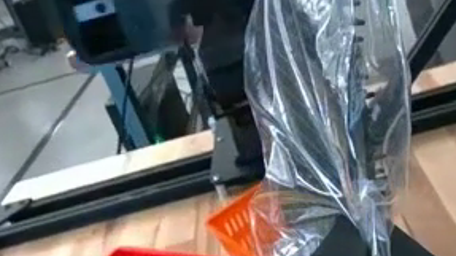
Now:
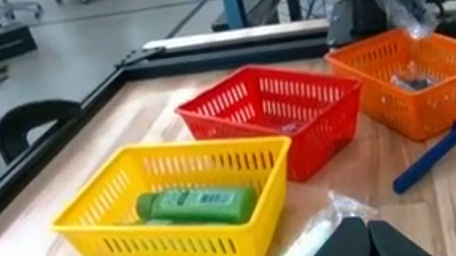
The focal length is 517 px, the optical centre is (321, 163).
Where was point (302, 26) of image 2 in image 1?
[184, 151]
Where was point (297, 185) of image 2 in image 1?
out of view
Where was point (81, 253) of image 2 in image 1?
out of view
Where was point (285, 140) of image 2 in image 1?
out of view
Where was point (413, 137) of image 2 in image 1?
out of view
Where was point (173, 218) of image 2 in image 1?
out of view
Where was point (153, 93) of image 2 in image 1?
out of view
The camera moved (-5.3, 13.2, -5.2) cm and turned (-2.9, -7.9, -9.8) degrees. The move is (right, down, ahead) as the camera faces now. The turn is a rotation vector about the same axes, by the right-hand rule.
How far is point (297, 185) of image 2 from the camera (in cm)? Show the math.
In image 1: out of view, so can't triangulate
Depth by eye ≈ 45.4 cm
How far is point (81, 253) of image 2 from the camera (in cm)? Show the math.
In image 1: out of view, so can't triangulate
Depth by eye ≈ 36.5 cm
